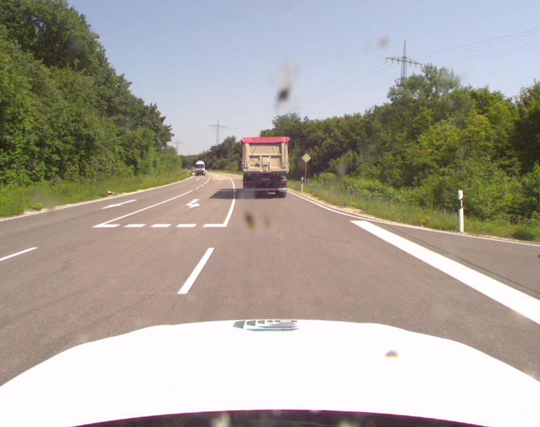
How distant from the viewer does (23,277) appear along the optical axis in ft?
19.4

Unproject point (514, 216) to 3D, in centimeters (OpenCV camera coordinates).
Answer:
(881, 4, 1455)

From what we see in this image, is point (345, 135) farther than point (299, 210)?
Yes

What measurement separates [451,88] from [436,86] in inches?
78.9

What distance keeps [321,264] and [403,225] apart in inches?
217

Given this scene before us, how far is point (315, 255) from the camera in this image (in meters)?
7.40

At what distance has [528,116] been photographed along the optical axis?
2117 cm

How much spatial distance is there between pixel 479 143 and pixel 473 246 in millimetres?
18800

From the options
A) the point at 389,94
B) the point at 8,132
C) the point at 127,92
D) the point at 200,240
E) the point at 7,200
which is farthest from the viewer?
the point at 127,92

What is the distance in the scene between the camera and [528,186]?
47.4ft

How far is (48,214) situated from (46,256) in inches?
337

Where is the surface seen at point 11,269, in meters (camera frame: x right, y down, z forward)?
(-4.21, 0.89, 6.44)

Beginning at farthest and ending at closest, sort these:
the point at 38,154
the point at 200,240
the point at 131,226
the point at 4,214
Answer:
the point at 38,154
the point at 4,214
the point at 131,226
the point at 200,240

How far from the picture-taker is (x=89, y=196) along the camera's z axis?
2360 cm

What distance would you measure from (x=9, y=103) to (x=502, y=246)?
21.5m

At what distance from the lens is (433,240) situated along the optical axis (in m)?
9.09

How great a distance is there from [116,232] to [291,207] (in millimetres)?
8176

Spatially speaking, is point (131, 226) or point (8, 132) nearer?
point (131, 226)

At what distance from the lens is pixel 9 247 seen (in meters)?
8.29

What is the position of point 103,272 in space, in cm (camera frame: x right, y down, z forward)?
(-262, 89, 627)

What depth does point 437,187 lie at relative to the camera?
675 inches

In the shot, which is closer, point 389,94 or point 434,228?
point 434,228

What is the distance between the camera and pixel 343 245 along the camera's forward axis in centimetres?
841
